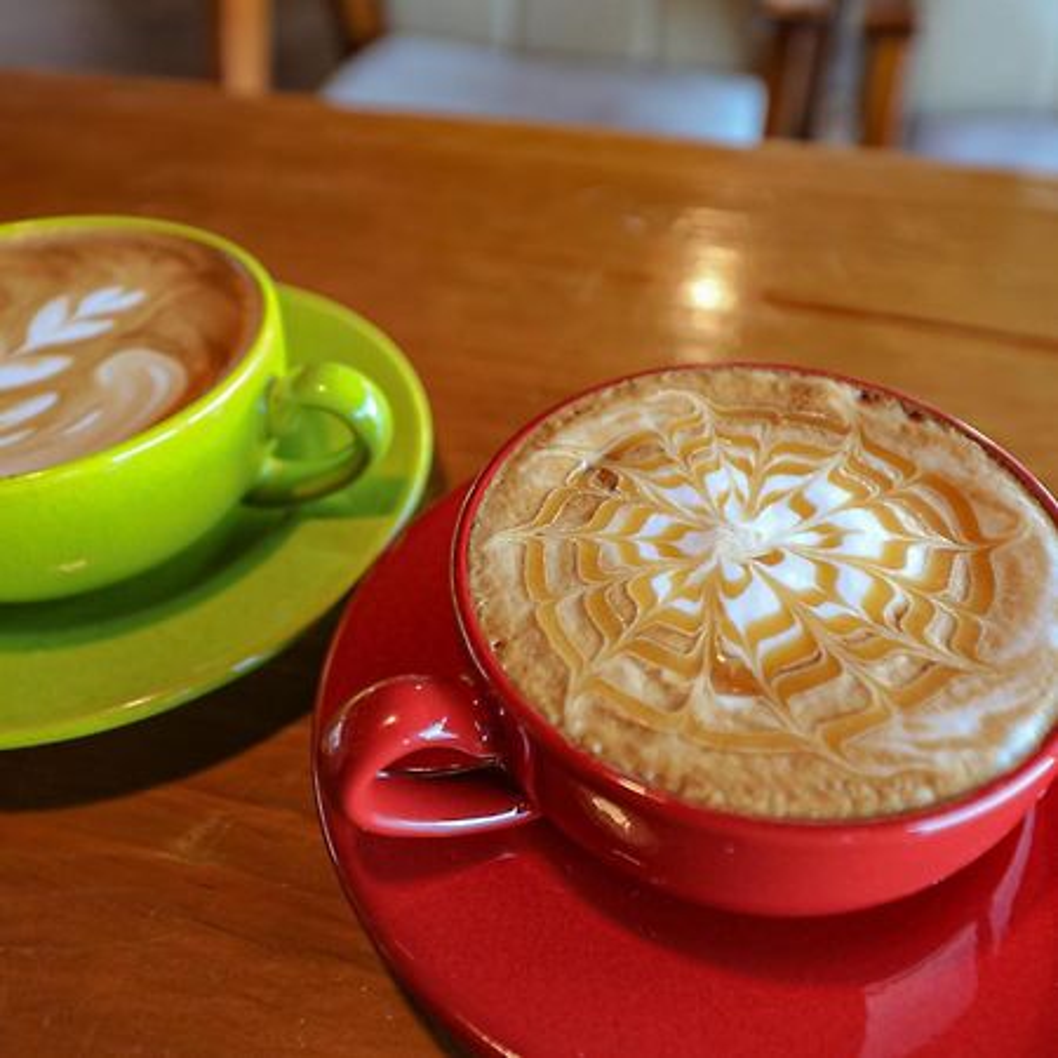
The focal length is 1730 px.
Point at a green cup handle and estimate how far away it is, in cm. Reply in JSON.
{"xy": [332, 464], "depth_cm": 36.4}
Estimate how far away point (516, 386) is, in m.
0.430
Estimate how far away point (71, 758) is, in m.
0.336
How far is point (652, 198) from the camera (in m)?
0.509
